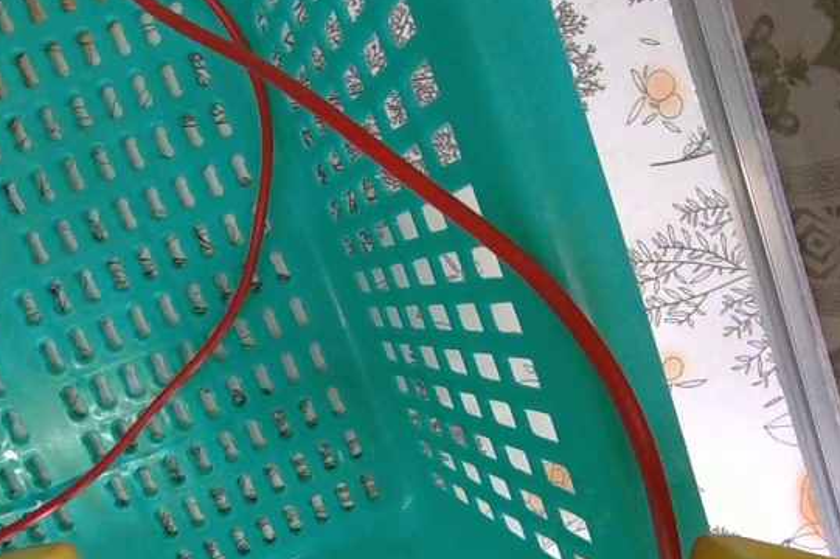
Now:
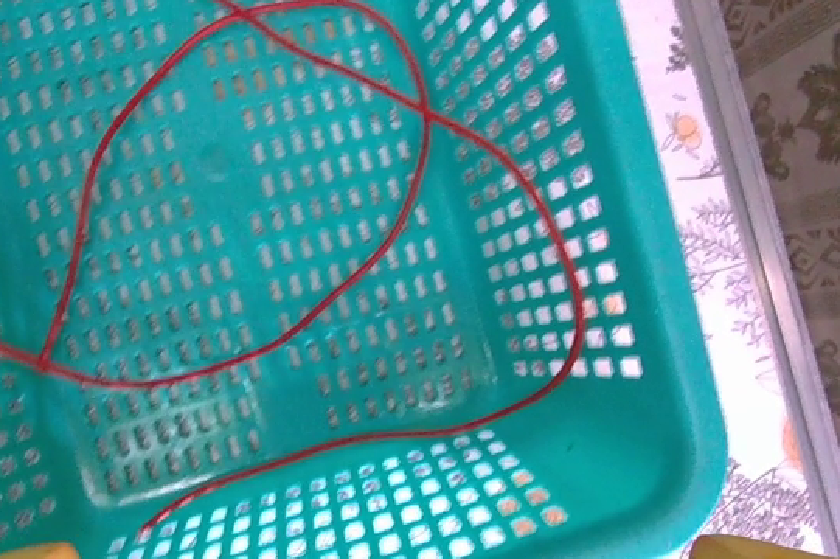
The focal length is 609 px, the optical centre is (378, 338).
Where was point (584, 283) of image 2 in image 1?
[510, 422]
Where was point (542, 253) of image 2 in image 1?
[445, 353]
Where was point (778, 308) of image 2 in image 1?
[784, 304]
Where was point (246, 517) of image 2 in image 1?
out of view
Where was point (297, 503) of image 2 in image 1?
out of view
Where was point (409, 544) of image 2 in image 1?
out of view
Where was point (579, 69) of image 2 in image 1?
[461, 70]
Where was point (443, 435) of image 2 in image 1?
out of view
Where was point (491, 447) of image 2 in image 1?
out of view
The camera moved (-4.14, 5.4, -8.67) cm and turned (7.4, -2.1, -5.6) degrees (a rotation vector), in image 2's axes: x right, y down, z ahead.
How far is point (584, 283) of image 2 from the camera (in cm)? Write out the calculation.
Match in image 1: (510, 422)
Lens distortion: small
Without the rotation = (510, 422) rotated by (-7.4, 2.1, 5.6) degrees = (525, 519)
Parallax in y = 519 − 283 = 236 px
Pixels from centre = 519 − 338 = 181 px
Depth = (focal length × move down − pixels from centre × move ahead) / parallax = (609 × 5.4 − 181 × (-8.67)) / 236 = (3288.6 − (-1569.27)) / 236 = 4857.87 / 236 = 20.6 cm
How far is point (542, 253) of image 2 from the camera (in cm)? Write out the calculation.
Match in image 1: (445, 353)
Lens distortion: small
Without the rotation = (445, 353) rotated by (-7.4, 2.1, 5.6) degrees = (463, 440)
Parallax in y = 440 − 253 = 187 px
Pixels from centre = 440 − 338 = 102 px
Depth = (focal length × move down − pixels from centre × move ahead) / parallax = (609 × 5.4 − 102 × (-8.67)) / 187 = (3288.6 − (-884.34)) / 187 = 4172.94 / 187 = 22.3 cm
